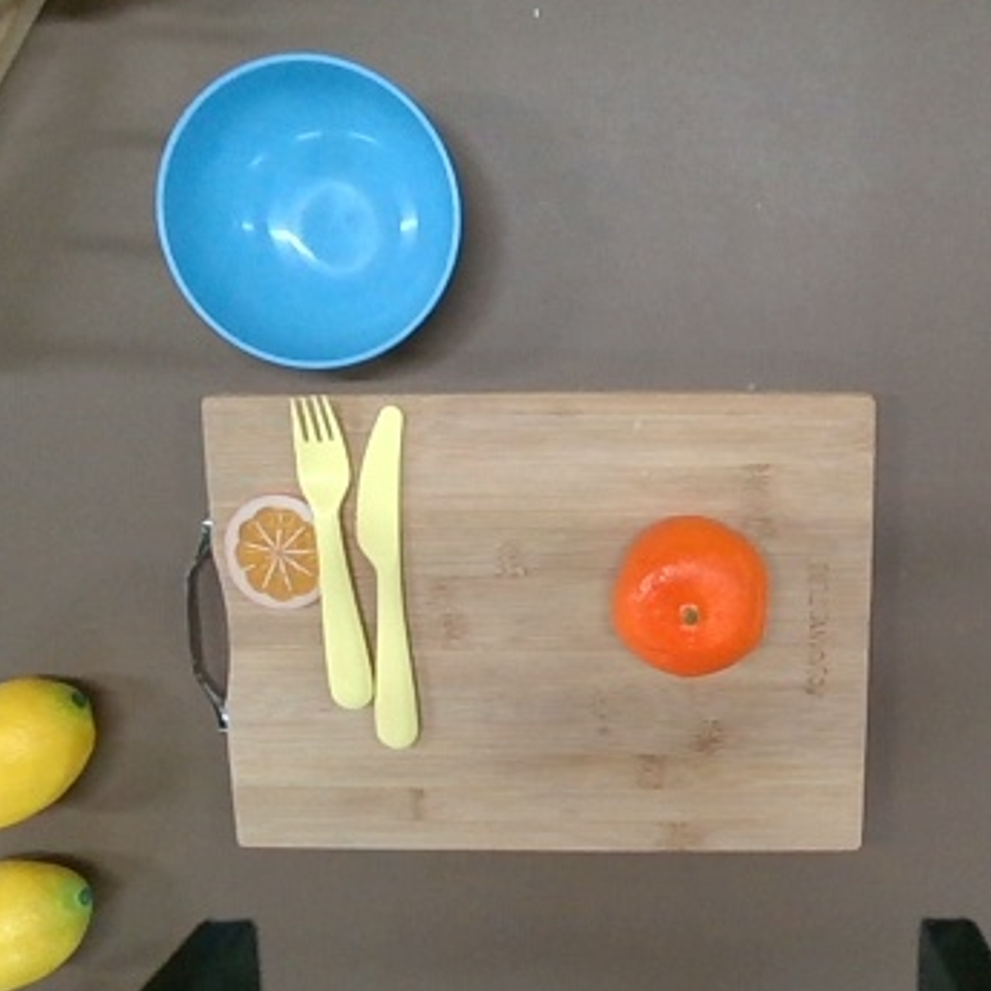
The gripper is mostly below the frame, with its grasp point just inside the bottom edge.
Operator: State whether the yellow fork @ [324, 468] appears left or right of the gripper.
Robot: Left, no doubt.
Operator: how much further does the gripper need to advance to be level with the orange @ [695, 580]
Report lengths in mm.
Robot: The orange @ [695, 580] is 335 mm ahead.
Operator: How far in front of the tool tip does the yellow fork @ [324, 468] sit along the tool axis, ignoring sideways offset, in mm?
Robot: Roughly 388 mm ahead of the tips.
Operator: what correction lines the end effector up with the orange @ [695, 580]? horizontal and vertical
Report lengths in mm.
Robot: 24 mm to the right and 7 mm up in the tool frame.
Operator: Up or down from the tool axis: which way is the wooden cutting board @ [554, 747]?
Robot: To aim directly at the wooden cutting board @ [554, 747], the end effector must shift, in its own frame, down.
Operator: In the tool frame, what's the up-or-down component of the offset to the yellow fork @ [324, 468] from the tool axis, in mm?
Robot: About 55 mm up.
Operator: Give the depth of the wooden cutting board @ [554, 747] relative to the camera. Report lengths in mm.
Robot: Looks like 576 mm.
